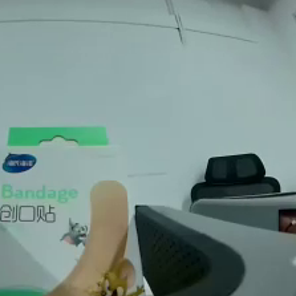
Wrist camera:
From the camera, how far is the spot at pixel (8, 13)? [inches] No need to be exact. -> 39 in
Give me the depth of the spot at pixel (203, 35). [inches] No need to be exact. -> 66 in
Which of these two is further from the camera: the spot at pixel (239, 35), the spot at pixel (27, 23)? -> the spot at pixel (239, 35)
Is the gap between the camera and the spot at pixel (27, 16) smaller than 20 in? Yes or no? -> no
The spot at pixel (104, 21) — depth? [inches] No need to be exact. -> 51 in
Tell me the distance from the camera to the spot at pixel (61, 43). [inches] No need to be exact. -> 45 in
